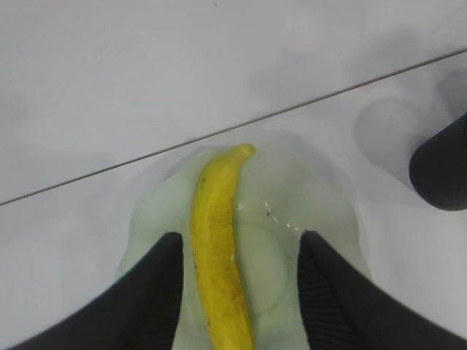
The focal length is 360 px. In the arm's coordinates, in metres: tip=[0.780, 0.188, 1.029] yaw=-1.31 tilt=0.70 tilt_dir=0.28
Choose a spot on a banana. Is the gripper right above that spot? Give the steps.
Banana: pixel (218, 248)
Going straight down, the gripper lands at: (239, 276)
Error right in the picture: about -0.020 m
Error up in the picture: about 0.024 m
Picture right, in the arm's axes = (cos(yaw), sin(yaw)) = (cos(-1.31), sin(-1.31)) = (0.258, -0.966)
Picture up, in the arm's axes = (-sin(yaw), cos(yaw)) = (0.966, 0.258)
Move = error right * picture right + error up * picture up = -0.020 * (0.258, -0.966) + 0.024 * (0.966, 0.258) = (0.018, 0.026) m
Goal = tip + move = (0.780, 0.188) + (0.018, 0.026) = (0.798, 0.214) m
Length of the move = sqrt(0.018^2 + 0.026^2) = 0.032 m
Lined up (within 0.02 m)? 0.032 >= 0.02, so no
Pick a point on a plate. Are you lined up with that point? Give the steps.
Plate: pixel (322, 212)
Going straight down, the gripper lands at: (239, 276)
Error right in the picture: about 0.078 m
Error up in the picture: about 0.058 m
Picture right, in the arm's axes = (cos(yaw), sin(yaw)) = (cos(-1.31), sin(-1.31)) = (0.258, -0.966)
Picture up, in the arm's axes = (-sin(yaw), cos(yaw)) = (0.966, 0.258)
Move = error right * picture right + error up * picture up = 0.078 * (0.258, -0.966) + 0.058 * (0.966, 0.258) = (0.076, -0.060) m
Goal = tip + move = (0.780, 0.188) + (0.076, -0.060) = (0.856, 0.128) m
Length of the move = sqrt(0.076^2 + (-0.060)^2) = 0.097 m
Lined up (within 0.02 m)? 0.097 >= 0.02, so no
